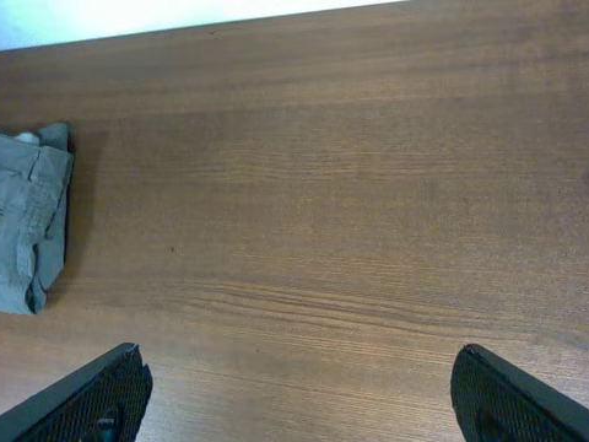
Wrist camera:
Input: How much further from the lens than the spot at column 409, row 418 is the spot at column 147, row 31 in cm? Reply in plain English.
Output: by 23 cm
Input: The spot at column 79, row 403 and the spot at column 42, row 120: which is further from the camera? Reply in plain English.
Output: The farther one is the spot at column 42, row 120.
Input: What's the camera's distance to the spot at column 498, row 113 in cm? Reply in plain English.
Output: The depth is 45 cm.
